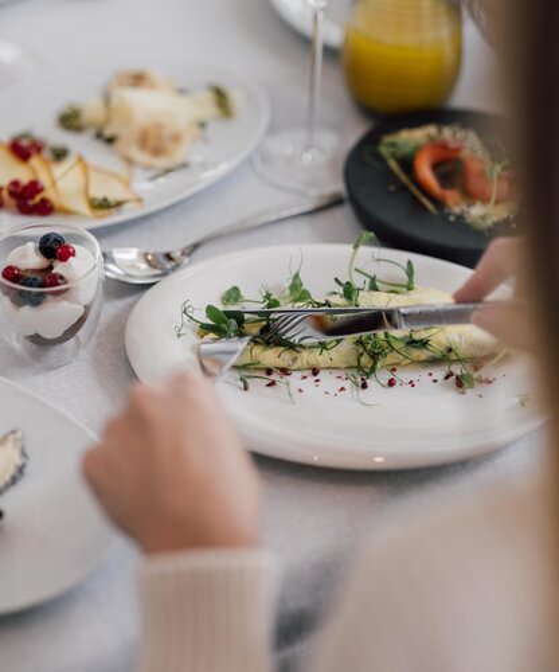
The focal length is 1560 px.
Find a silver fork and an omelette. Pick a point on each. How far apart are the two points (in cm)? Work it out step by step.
Silver fork: pixel (235, 347), depth ≈ 99.8 cm
Omelette: pixel (380, 342), depth ≈ 101.3 cm
Difference across the image ≈ 9.4 cm
Depth difference = 101.3 - 99.8 = 1.5 cm
Straight-line distance = sqrt(difference across the image^2 + depth difference^2) = sqrt(9.4^2 + 1.5^2) = 9.5 cm
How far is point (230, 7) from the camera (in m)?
1.507
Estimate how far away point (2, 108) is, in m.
1.299
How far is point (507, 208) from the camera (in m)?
1.180
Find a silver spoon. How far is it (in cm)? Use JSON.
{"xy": [179, 258], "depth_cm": 114.2}
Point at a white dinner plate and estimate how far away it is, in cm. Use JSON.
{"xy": [332, 398], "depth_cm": 99.2}
